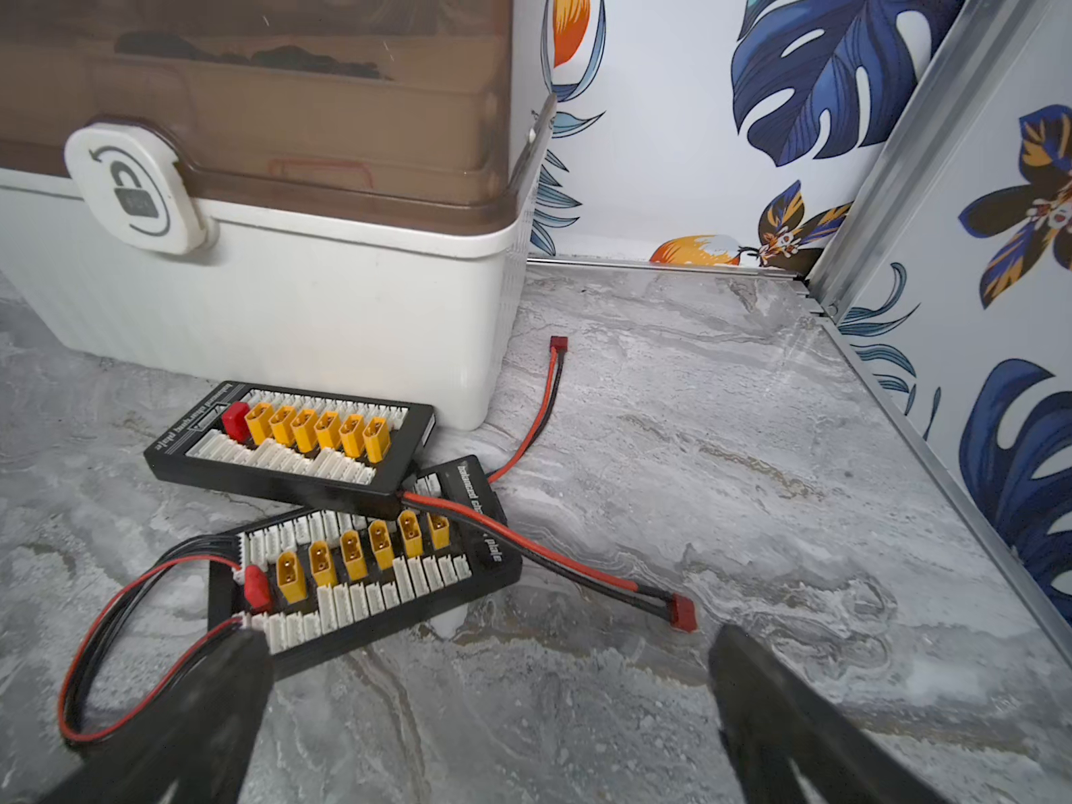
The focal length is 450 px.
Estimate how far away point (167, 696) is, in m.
0.072
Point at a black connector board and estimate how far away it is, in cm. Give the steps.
Location: (474, 552)
Opposite edges: (334, 515), (382, 637)
Apparent size = √((382 − 334)² + (637 − 515)²) = 131 px
Real size ≈ 6.0 cm
Depth = focal length × real size ÷ apparent size = 450 × 6.0 ÷ 131 = 20.6 cm
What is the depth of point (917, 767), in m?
0.183
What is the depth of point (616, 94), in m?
0.385
